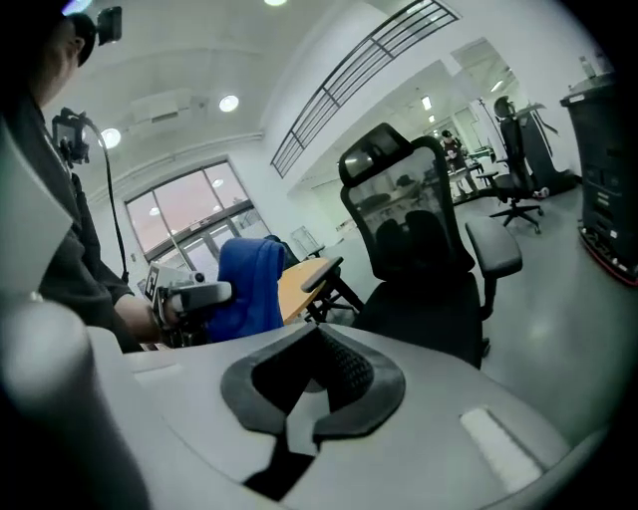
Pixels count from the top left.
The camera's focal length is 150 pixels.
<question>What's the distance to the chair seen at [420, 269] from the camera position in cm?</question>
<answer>60 cm</answer>
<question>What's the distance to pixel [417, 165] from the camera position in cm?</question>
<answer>48 cm</answer>
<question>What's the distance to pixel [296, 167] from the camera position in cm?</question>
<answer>433 cm</answer>
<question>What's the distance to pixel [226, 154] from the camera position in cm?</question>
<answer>408 cm</answer>
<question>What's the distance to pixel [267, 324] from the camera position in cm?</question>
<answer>14 cm</answer>
